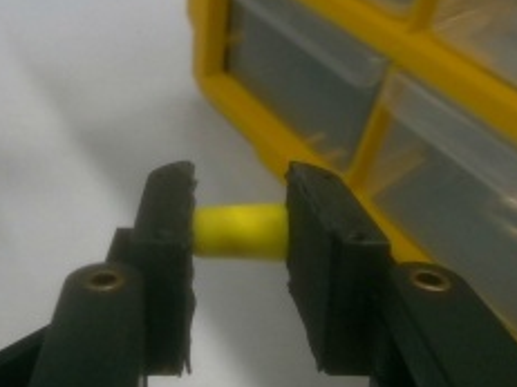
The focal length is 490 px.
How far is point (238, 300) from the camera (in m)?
0.241
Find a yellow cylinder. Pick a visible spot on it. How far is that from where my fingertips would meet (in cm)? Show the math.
Where the fingertips would meet: at (234, 196), depth ≈ 11.2 cm
Yellow cylinder: at (238, 231), depth ≈ 8.8 cm
Ahead = object depth - fingertip depth = 8.8 - 11.2 = -2.4 cm
Right of the fingertips ≈ -0.1 cm
Down from the fingertips ≈ 0.5 cm
Distance = √(ahead² + right² + down²) = √((-2.4)² + (-0.1)² + 0.5²) = 2.5 cm
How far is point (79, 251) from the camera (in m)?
0.257
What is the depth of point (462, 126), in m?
0.179
